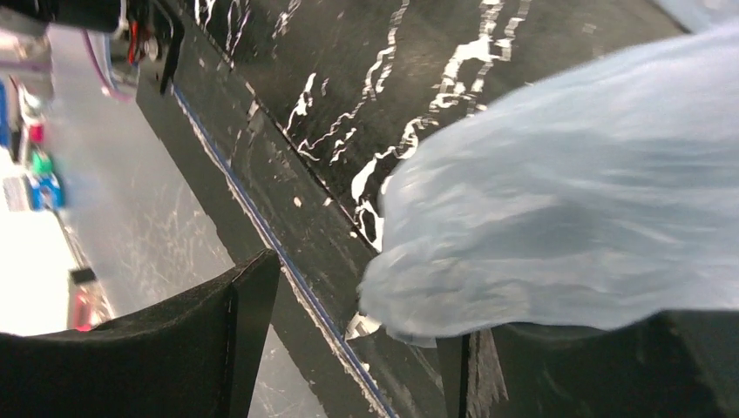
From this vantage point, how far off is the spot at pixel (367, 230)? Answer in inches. Roughly 8.3 in.
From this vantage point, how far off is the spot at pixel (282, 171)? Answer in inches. Roughly 9.9 in.
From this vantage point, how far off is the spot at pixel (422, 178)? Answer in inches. Roughly 6.8 in.
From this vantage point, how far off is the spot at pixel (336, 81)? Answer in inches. Roughly 8.2 in.
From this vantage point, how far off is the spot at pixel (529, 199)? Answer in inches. Roughly 5.5 in.
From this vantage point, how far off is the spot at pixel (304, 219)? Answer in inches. Roughly 9.6 in.
